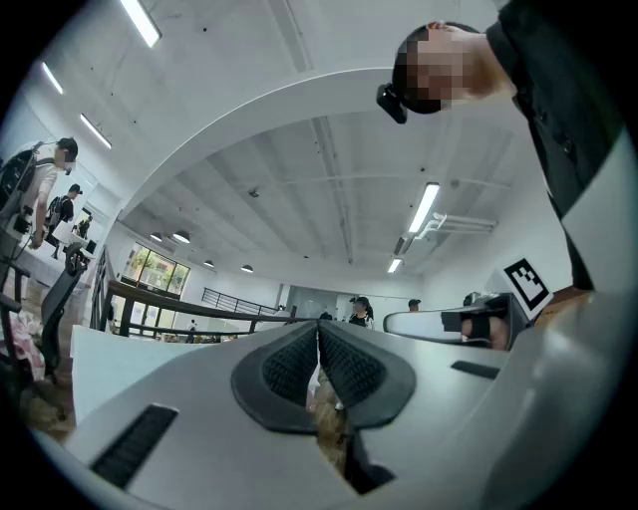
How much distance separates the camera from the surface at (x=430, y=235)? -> The surface at (x=430, y=235) is at a depth of 2.55 m.
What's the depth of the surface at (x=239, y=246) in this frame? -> From the viewpoint of this photo, the surface at (x=239, y=246) is 6.33 m away.
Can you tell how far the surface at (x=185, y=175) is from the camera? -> The picture puts the surface at (x=185, y=175) at a depth of 2.89 m.
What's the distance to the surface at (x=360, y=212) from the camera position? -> From the viewpoint of this photo, the surface at (x=360, y=212) is 3.30 m away.
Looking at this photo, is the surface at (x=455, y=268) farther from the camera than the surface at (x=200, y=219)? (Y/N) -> N
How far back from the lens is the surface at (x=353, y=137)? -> The distance from the camera to the surface at (x=353, y=137) comes out to 1.83 m.
